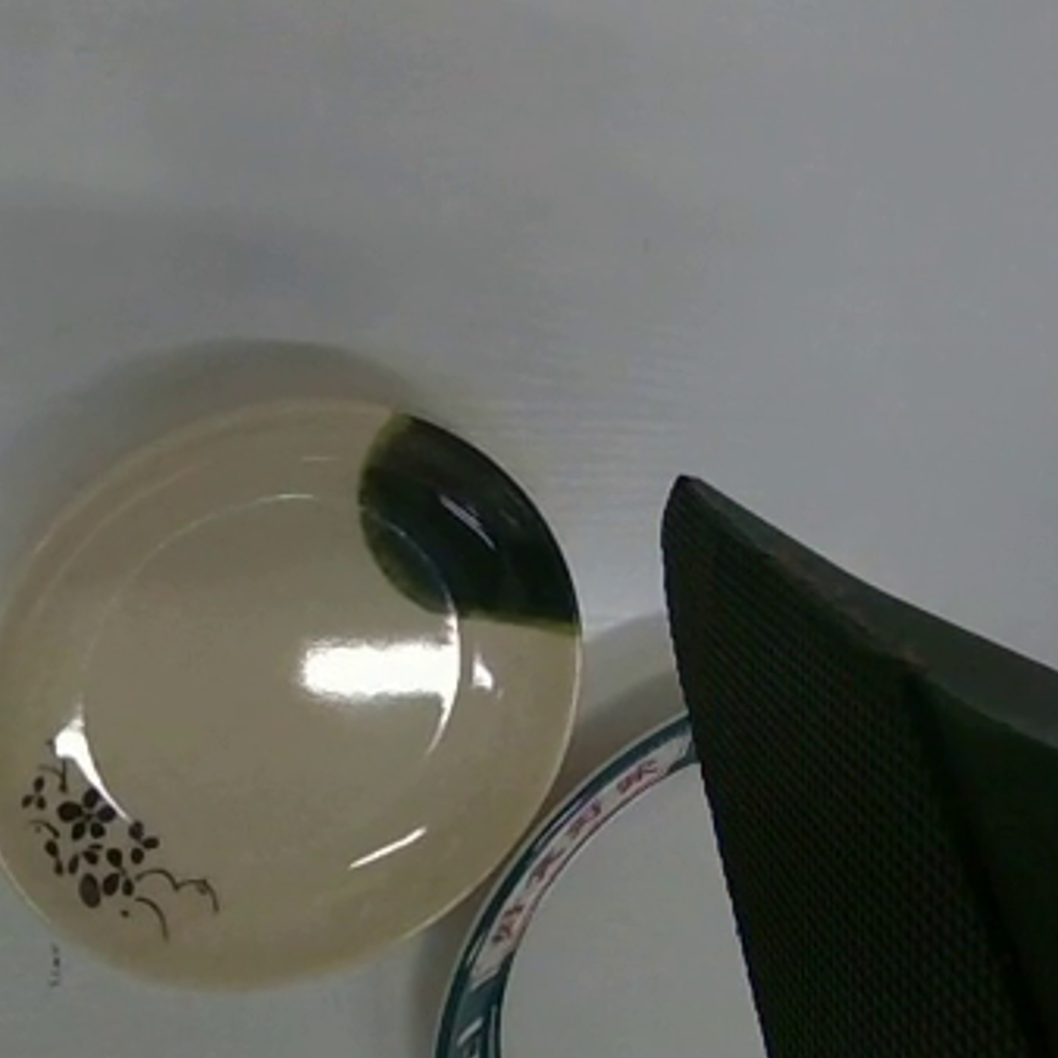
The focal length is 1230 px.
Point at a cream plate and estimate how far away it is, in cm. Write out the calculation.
Location: (277, 683)
Opposite edges: (50, 920), (499, 470)
Size in pixels = √((499 - 50)² + (920 - 470)²) = 636 px
True size ≈ 14.8 cm
Distance from the camera = focal length × true size / size in pixels = 1230 × 14.8 / 636 = 28.6 cm
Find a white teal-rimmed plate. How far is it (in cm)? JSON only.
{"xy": [605, 971], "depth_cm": 35.4}
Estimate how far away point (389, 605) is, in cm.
30.5
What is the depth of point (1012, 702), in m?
0.081
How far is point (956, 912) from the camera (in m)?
0.075
